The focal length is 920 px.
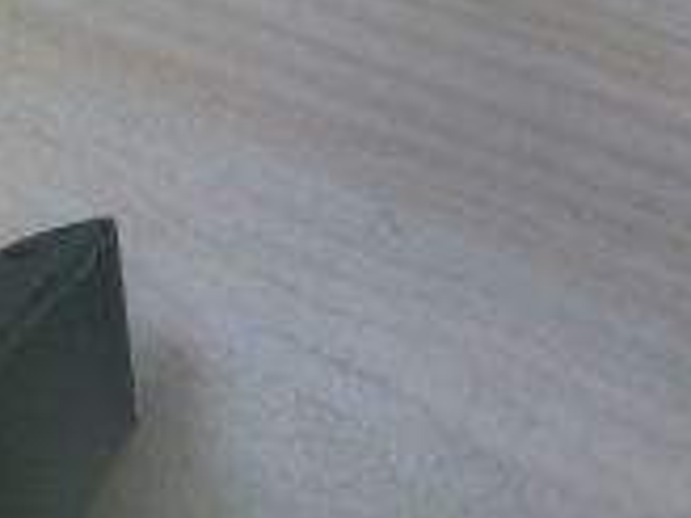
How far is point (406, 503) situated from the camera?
0.098m

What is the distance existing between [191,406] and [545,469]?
0.040m

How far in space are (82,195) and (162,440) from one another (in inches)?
1.33

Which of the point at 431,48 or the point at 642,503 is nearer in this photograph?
the point at 642,503

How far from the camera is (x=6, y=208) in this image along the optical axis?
11.7 cm

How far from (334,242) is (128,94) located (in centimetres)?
3.6

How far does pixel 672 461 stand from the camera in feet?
0.322

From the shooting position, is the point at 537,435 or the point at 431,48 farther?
the point at 431,48

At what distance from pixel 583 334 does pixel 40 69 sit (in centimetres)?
8.0

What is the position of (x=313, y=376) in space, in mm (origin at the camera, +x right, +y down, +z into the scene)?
(-3, 13, 105)

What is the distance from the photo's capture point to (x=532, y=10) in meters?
0.126

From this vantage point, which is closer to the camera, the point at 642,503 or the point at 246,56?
the point at 642,503

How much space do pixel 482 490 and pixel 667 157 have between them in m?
0.049

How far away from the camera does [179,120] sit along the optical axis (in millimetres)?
121

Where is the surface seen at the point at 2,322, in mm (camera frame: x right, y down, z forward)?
(-26, 5, 71)

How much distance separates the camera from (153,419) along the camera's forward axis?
10.4 cm

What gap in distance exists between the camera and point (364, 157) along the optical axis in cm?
11.7

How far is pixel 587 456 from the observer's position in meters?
0.099

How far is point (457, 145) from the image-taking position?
0.117 meters

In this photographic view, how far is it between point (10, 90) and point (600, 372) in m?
0.085

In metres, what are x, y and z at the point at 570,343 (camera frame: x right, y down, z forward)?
(0.026, 0.010, 0.104)
